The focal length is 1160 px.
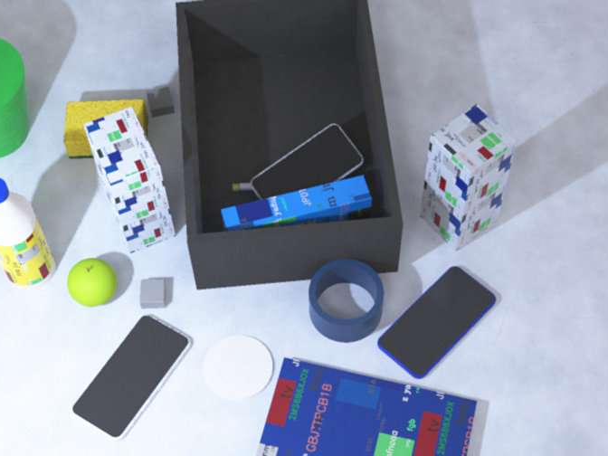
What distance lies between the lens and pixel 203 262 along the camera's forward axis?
1.427 meters

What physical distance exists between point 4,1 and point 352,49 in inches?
20.78

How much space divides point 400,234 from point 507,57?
40.4 centimetres

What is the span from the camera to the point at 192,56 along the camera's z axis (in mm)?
1660

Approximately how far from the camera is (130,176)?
137.7cm

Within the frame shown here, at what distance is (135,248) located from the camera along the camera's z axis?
1.509 metres

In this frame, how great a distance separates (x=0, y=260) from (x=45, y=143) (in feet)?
0.775

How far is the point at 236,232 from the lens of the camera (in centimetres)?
139.0

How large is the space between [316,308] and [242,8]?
0.443 m

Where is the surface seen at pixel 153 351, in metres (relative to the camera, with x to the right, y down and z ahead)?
(-0.186, 0.153, 1.434)

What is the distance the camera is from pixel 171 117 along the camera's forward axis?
162.7cm

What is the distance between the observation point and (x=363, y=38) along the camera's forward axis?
1.560 metres

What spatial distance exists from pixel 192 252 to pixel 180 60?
280 mm

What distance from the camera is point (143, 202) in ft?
4.696

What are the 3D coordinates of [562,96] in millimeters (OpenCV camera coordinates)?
(366, -186, 1635)

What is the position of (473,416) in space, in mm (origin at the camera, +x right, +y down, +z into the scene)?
(202, 225, 1377)

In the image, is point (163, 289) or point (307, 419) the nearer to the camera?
point (307, 419)

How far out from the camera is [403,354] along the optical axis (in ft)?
4.680

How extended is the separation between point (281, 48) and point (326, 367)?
19.65 inches
